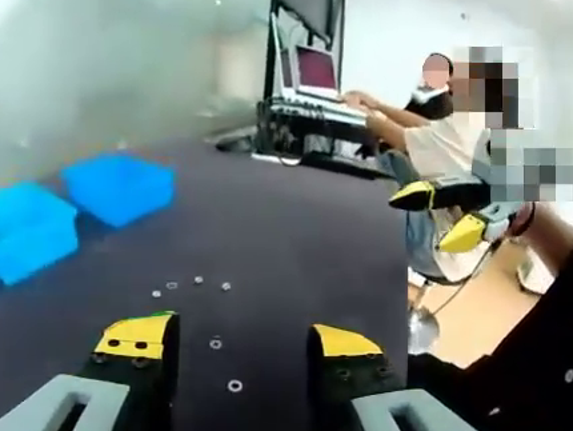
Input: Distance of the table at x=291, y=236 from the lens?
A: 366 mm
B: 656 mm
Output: A
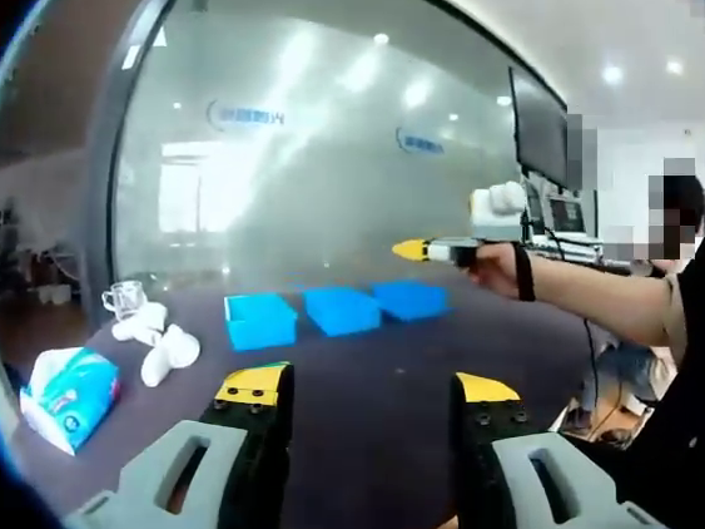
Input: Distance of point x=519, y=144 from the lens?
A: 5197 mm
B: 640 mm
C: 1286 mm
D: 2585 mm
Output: B
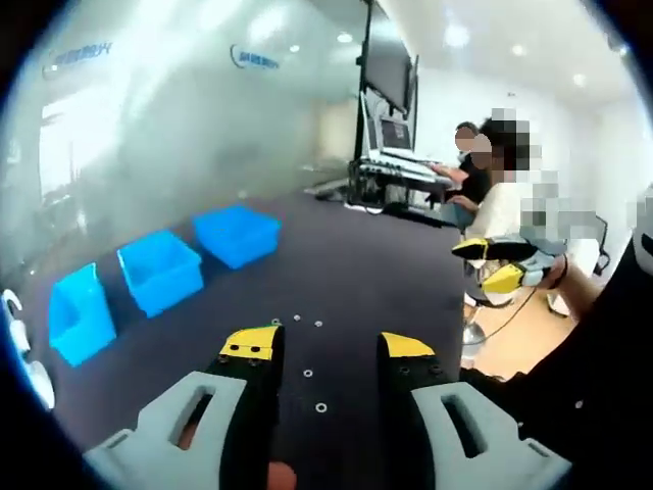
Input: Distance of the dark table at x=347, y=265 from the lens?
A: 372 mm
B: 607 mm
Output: A
